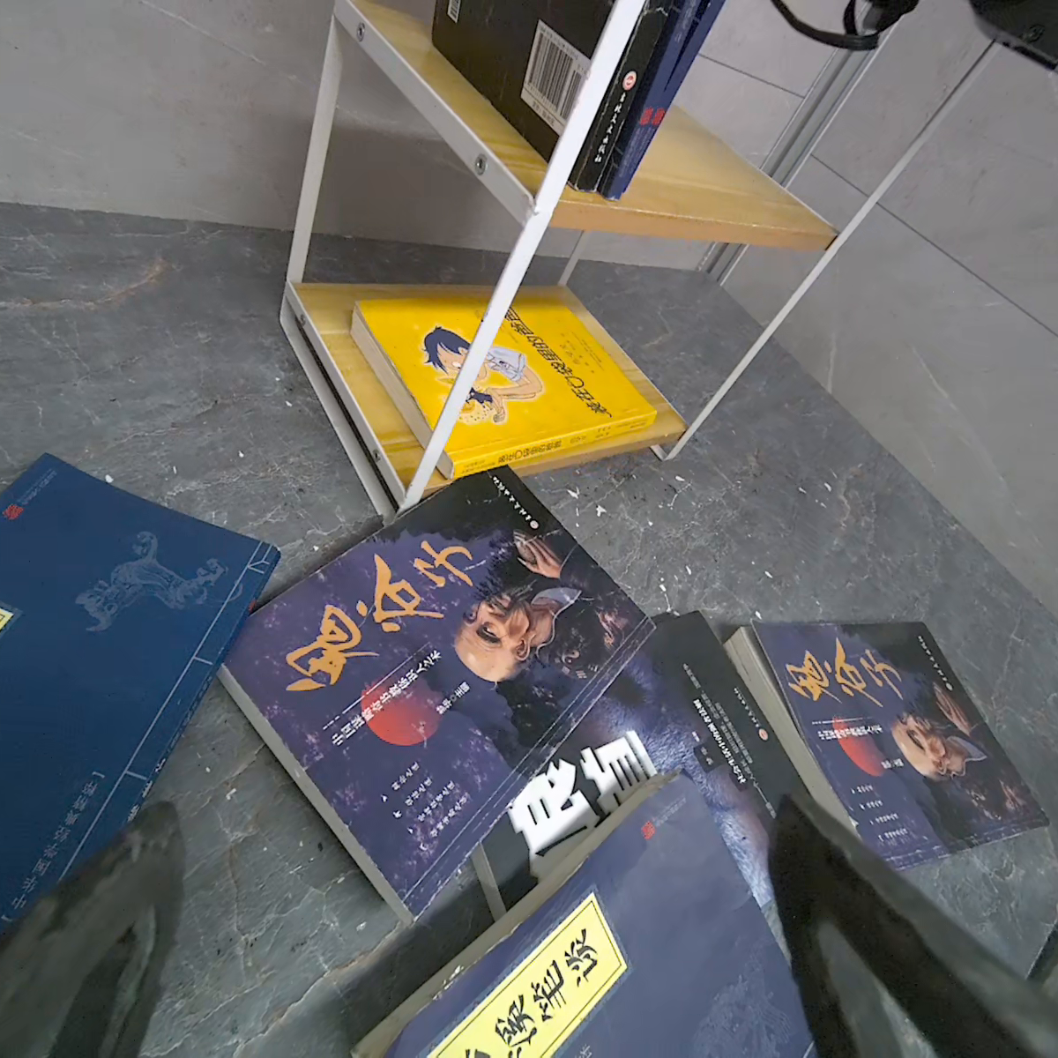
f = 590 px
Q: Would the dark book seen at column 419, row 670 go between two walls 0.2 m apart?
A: yes
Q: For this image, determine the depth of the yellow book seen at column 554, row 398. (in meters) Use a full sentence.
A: By my estimate, the yellow book seen at column 554, row 398 is 0.444 m from the camera.
